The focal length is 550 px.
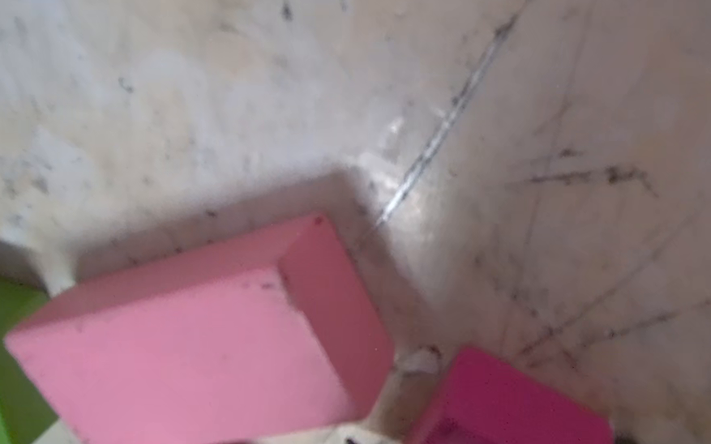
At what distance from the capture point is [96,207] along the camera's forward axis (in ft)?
0.357

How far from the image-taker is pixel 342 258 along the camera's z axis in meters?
0.090

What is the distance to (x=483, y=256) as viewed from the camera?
82 millimetres

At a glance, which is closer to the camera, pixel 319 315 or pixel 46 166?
pixel 319 315

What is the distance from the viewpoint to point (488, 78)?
0.070 m

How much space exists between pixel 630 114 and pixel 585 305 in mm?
29

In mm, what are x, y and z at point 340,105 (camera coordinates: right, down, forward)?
(-1, -16, 80)

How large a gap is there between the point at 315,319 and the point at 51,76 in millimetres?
57

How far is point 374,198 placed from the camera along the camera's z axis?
0.085 meters

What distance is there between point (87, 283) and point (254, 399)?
0.137 feet

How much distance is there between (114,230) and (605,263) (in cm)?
8.6

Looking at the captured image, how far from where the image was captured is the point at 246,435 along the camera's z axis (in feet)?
0.325

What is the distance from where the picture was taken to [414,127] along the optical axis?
7.7 centimetres

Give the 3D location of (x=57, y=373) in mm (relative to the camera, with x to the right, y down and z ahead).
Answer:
(-49, 24, 108)

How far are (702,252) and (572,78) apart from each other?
1.16 inches

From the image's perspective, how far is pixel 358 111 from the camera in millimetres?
80

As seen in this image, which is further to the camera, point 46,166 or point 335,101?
point 46,166

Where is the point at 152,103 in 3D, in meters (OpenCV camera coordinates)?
(-0.030, -0.018, 0.093)

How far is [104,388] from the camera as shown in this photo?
10.6 centimetres

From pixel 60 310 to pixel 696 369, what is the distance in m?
0.105
